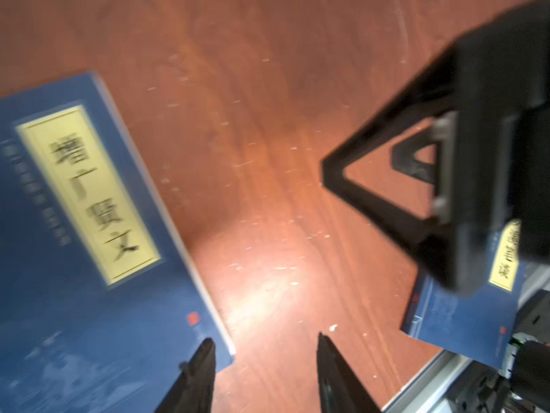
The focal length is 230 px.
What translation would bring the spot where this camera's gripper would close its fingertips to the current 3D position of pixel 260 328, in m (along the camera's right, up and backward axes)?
(-0.009, -0.036, -0.083)

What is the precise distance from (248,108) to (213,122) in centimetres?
2.7

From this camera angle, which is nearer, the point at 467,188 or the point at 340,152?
the point at 467,188

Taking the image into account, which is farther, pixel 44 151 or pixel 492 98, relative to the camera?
pixel 44 151

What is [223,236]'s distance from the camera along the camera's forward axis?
0.165 meters

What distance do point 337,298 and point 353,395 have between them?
0.145 m

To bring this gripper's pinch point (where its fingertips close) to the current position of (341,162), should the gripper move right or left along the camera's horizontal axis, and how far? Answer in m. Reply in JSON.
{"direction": "right", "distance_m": 0.036}

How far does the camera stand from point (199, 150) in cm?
15.8

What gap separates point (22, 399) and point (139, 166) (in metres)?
0.140

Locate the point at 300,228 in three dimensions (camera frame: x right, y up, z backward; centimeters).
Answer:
(2.0, -1.7, -18.6)

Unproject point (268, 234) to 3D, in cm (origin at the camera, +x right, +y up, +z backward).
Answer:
(-0.5, -2.0, -17.7)

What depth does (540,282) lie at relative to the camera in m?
0.310

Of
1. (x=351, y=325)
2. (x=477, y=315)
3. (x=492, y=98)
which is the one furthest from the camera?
(x=477, y=315)

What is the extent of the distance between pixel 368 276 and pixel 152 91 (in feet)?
0.716

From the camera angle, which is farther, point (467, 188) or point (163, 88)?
point (163, 88)

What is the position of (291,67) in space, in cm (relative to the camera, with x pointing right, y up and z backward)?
(1.2, 10.0, -18.0)

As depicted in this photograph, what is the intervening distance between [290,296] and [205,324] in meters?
0.067

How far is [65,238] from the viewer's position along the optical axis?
131mm

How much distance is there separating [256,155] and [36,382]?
7.28 inches

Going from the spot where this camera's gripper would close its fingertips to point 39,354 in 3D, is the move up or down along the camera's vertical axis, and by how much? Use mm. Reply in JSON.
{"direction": "down", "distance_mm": 27}

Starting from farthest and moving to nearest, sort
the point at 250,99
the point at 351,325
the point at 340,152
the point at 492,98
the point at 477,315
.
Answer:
the point at 477,315
the point at 351,325
the point at 250,99
the point at 340,152
the point at 492,98

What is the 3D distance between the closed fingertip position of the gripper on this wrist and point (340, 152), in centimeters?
8.8

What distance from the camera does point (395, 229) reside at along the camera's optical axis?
0.306ft

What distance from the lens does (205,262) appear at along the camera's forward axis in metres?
0.161

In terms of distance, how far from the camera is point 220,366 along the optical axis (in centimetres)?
16.6

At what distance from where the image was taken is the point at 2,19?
0.396ft

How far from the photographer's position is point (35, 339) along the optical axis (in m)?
0.127
